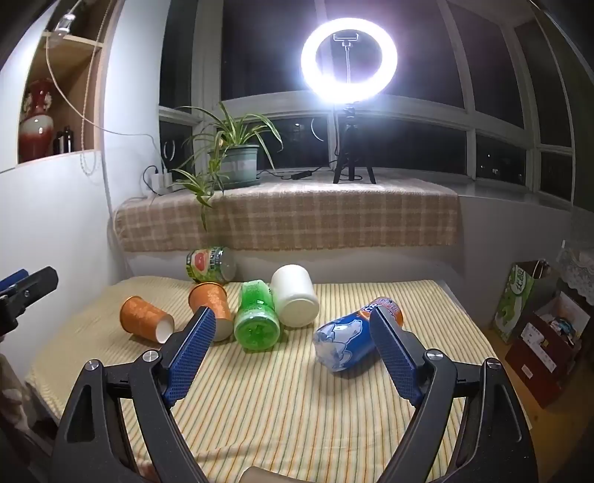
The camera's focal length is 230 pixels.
1. With x increasing rightward in the image, would sorting the list [the blue patterned cup seen at (347, 340), the green cup seen at (257, 320)] by ascending x leave it unchanged?
A) yes
B) no
B
2. Cropping steadily from the left border, which object starts losing pixels first: the blue patterned cup seen at (347, 340) or the green cup seen at (257, 320)?
A) the green cup
B) the blue patterned cup
A
